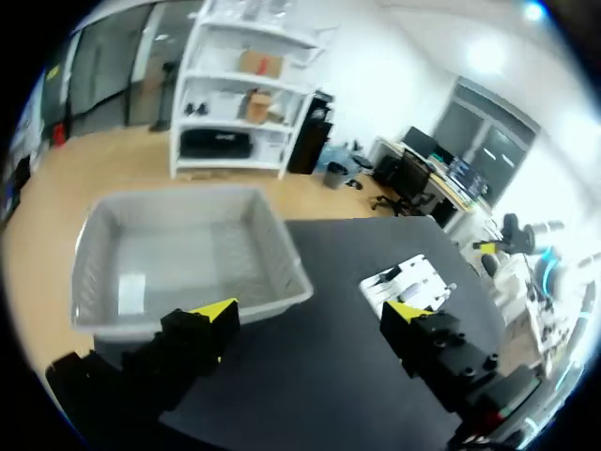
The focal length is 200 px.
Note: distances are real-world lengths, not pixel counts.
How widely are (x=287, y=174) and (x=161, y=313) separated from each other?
7.077 ft

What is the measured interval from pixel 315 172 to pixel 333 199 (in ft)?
1.850

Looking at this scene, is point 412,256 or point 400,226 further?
point 400,226

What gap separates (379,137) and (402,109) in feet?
2.025

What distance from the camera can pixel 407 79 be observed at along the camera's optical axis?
1.969 meters

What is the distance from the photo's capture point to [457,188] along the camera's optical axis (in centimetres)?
207.0

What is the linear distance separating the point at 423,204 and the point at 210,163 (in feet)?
7.541

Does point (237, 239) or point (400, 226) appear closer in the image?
point (237, 239)

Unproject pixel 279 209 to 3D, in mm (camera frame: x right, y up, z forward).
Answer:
(-264, 181, 1722)

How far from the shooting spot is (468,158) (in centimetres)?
221.9

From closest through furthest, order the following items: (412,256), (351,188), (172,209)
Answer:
(172,209) → (412,256) → (351,188)

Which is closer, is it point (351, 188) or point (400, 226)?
point (400, 226)

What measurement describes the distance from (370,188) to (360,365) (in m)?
2.880

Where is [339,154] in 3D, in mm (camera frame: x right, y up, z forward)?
(390, 973, 2418)

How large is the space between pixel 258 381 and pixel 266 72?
1.807 meters

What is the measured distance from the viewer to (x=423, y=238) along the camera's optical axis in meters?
0.643

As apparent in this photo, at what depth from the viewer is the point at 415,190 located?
6.226 ft

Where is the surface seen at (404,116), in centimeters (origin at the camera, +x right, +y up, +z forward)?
(148.5, 177.8, 246.5)

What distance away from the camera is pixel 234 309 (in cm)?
10.1

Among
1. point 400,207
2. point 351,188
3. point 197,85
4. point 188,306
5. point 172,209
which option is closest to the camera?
point 188,306

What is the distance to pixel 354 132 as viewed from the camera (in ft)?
8.087

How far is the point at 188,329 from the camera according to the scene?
0.060 m

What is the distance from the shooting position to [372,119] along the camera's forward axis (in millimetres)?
2382
